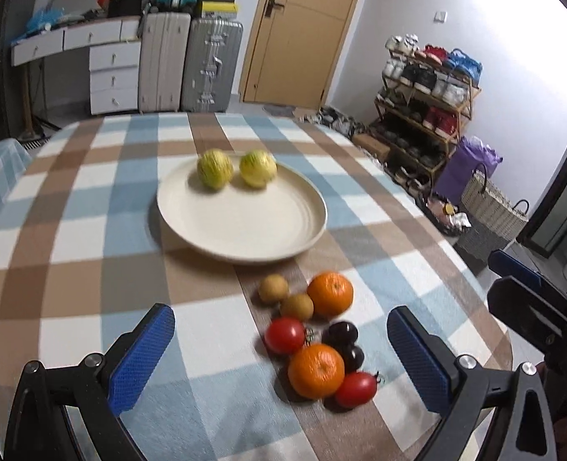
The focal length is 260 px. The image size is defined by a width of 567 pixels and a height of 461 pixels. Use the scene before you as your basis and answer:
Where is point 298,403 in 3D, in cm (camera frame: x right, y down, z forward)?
(1.2, 12.8, 15.8)

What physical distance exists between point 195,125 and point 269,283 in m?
0.390

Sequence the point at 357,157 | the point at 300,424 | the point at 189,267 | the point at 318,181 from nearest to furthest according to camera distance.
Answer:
1. the point at 300,424
2. the point at 189,267
3. the point at 318,181
4. the point at 357,157

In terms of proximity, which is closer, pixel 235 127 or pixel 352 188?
pixel 352 188

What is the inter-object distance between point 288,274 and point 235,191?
0.438 feet

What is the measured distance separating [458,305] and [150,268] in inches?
14.56

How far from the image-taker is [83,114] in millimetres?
1309

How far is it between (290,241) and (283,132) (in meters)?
0.336

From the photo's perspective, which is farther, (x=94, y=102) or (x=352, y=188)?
(x=94, y=102)

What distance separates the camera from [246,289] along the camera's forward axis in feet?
0.737

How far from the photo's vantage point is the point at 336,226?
327mm

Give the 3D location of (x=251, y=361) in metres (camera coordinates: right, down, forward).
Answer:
(-0.024, 0.100, 0.176)

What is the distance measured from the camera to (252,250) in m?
0.257

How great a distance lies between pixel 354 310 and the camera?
0.236m

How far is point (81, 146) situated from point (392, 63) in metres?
1.810

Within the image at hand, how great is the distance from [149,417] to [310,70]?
8.754 feet

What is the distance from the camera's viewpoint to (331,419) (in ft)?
0.501

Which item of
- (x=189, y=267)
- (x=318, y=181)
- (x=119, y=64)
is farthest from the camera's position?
(x=119, y=64)

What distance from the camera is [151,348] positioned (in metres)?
0.080

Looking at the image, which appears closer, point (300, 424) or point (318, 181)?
point (300, 424)

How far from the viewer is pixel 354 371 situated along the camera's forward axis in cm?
17.5

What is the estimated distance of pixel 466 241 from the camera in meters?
0.924

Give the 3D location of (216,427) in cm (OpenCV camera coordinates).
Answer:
(-4.5, 13.3, 13.1)
